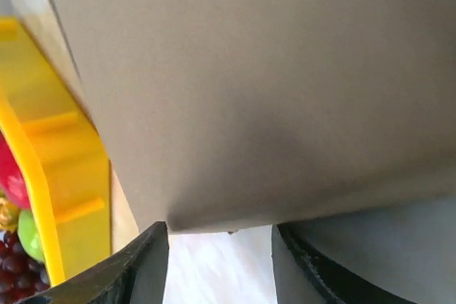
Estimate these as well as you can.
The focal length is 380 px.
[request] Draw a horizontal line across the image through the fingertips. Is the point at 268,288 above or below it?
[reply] The point at 268,288 appears below the fingertips in the image.
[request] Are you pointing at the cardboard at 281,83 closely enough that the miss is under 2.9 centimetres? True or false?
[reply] False
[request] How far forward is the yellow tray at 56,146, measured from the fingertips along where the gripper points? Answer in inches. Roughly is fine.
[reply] Around 4 inches forward.
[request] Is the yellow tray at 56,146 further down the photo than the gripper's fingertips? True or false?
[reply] False.
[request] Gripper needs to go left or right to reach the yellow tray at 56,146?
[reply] Left, judging by the image.
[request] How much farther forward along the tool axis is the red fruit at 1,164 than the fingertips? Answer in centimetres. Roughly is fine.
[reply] Around 10 centimetres to go.
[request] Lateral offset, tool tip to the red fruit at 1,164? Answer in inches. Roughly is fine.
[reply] 6 inches left to line up with the red fruit at 1,164.
